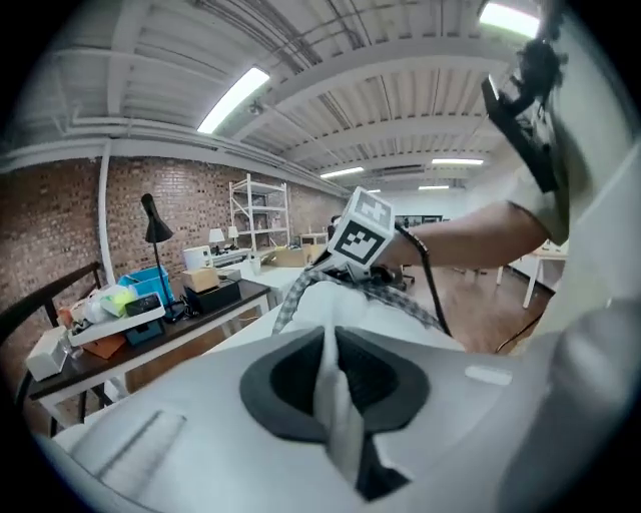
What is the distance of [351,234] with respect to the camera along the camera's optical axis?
0.612 feet

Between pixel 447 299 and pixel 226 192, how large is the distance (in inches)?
163.38

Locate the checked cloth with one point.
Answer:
(300,291)

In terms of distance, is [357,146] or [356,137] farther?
[357,146]

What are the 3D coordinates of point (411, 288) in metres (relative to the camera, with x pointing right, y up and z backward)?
(1.381, -0.557, -2.210)

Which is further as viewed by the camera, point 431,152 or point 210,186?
point 431,152

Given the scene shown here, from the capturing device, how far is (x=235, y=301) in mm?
637

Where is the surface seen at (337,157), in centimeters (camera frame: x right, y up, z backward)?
(28.9, 225.2, -322.8)

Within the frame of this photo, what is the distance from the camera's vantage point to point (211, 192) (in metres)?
2.267

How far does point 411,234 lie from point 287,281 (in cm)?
77.0

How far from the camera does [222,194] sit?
245.3 cm

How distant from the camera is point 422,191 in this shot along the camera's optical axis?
4816mm

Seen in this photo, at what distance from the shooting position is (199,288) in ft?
1.721

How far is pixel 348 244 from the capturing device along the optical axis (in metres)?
0.196

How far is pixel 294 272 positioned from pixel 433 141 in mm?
4323

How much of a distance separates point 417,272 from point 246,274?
119.52 inches

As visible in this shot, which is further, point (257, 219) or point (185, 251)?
point (257, 219)

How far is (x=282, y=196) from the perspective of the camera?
12.509 feet
